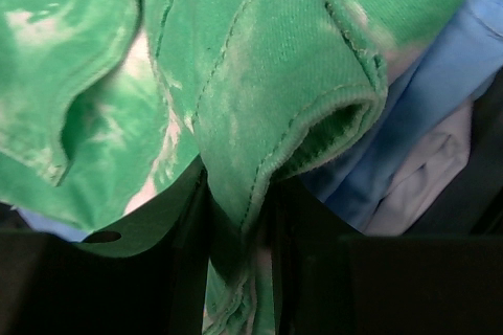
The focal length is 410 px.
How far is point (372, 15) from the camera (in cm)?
10.4
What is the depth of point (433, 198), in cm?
13.6
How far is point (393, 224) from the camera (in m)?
0.139
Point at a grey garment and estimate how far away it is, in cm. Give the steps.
Location: (439, 157)
Edges: (407, 157), (443, 189)
Apparent span = sqrt((443 - 407)^2 + (189 - 157)^2) = 48 px
Physical span: about 1.6 cm
Depth = focal length * physical span / apparent span = 410 * 1.6 / 48 = 13.7 cm
